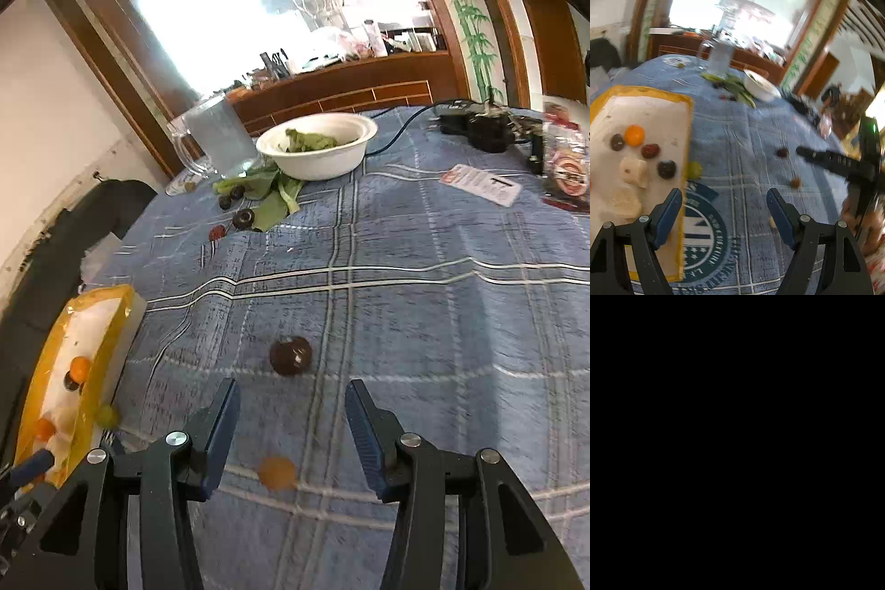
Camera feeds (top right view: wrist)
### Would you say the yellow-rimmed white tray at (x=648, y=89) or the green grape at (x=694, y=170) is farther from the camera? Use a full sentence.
Checking the yellow-rimmed white tray at (x=648, y=89) against the green grape at (x=694, y=170), the farther from the camera turns out to be the yellow-rimmed white tray.

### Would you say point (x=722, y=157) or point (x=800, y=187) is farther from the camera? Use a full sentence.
Checking point (x=722, y=157) against point (x=800, y=187), the farther from the camera turns out to be point (x=800, y=187).

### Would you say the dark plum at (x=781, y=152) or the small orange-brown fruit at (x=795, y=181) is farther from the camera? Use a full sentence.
Checking the dark plum at (x=781, y=152) against the small orange-brown fruit at (x=795, y=181), the farther from the camera turns out to be the dark plum.

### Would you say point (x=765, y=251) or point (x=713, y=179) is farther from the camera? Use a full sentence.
Checking point (x=765, y=251) against point (x=713, y=179), the farther from the camera turns out to be point (x=713, y=179).

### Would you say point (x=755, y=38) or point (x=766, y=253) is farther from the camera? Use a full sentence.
Checking point (x=755, y=38) against point (x=766, y=253), the farther from the camera turns out to be point (x=755, y=38).

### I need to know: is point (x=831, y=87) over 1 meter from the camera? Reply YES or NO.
YES

